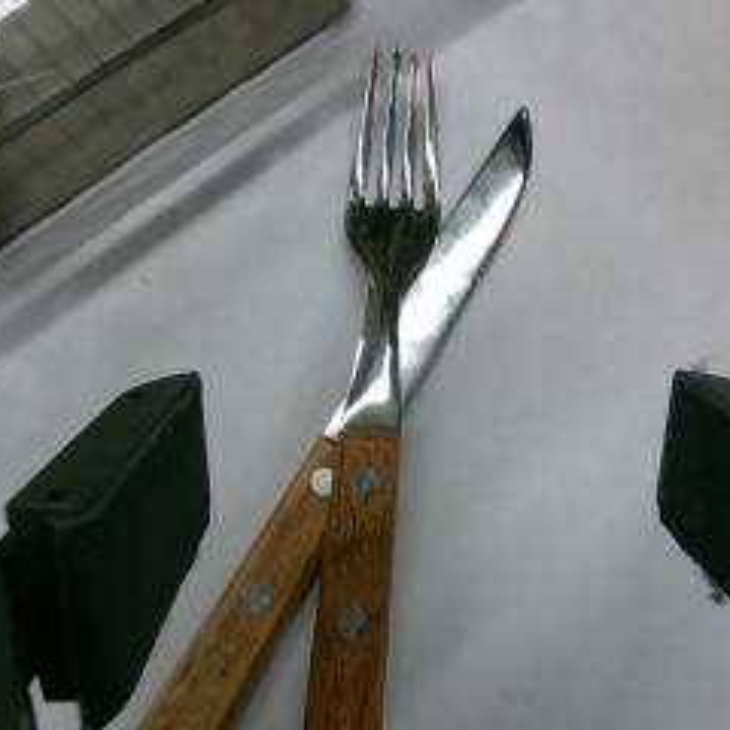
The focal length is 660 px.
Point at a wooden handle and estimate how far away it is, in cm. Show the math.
Pixel: (348, 649)
Edges: (325, 578), (391, 583)
Span in pixels = √((391 − 325)² + (583 − 578)²) = 66 px
True span ≈ 1.4 cm
Distance from the camera = focal length × true span / span in pixels = 660 × 1.4 / 66 = 14.0 cm
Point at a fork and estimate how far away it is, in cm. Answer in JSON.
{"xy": [393, 208], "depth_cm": 17.2}
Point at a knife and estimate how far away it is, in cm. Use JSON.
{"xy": [214, 673], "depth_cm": 13.1}
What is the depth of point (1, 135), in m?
0.138
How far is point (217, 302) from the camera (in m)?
0.165
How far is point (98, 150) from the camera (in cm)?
16.1
